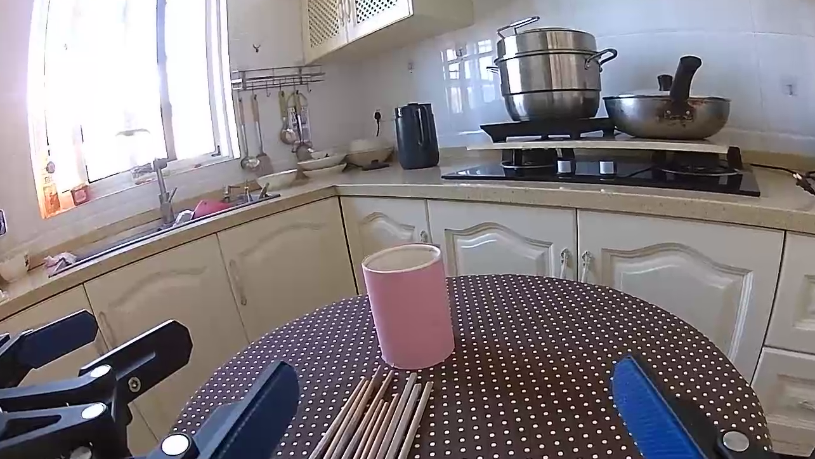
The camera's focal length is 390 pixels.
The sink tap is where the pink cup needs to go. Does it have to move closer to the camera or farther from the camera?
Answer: farther
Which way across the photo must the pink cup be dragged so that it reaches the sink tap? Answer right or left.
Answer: left
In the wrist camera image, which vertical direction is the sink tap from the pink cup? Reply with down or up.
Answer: up
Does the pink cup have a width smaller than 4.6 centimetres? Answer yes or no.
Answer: no
